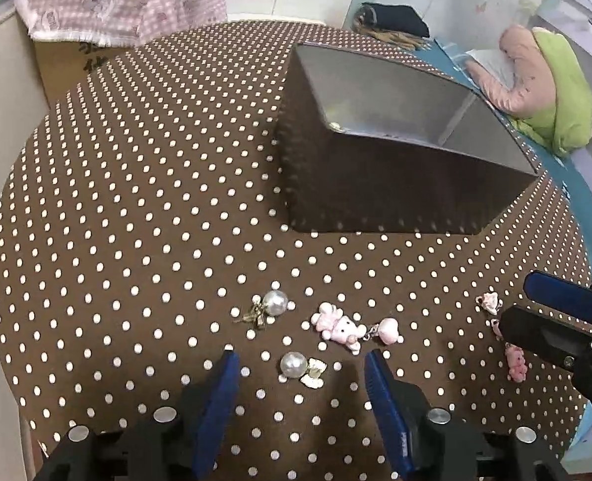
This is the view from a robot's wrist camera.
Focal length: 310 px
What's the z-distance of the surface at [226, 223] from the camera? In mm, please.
I'd say 162 mm.
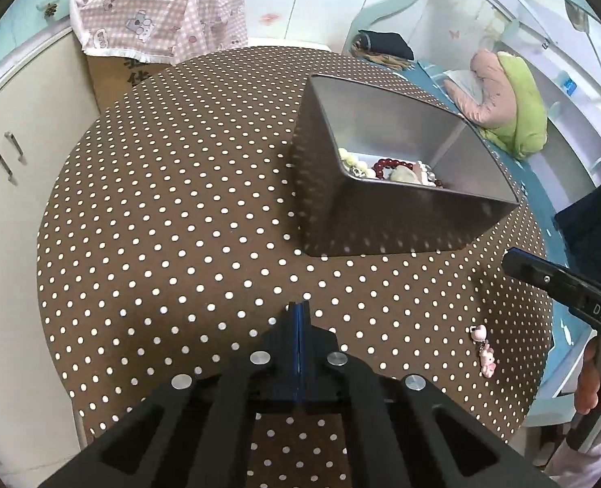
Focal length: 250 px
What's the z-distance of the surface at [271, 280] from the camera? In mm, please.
I'd say 139 mm.
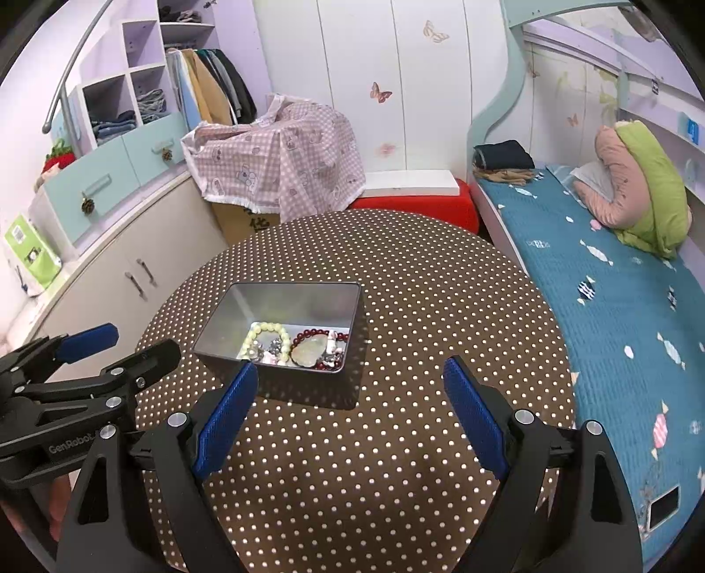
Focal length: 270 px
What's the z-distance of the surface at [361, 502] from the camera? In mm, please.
I'd say 167 mm.
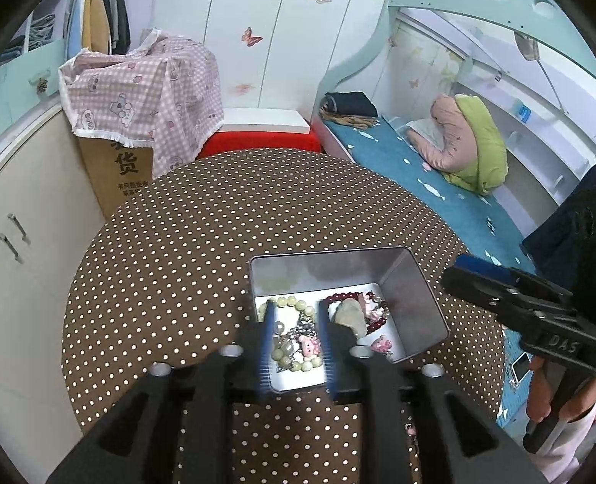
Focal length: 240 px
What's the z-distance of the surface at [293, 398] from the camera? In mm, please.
I'd say 165 mm.
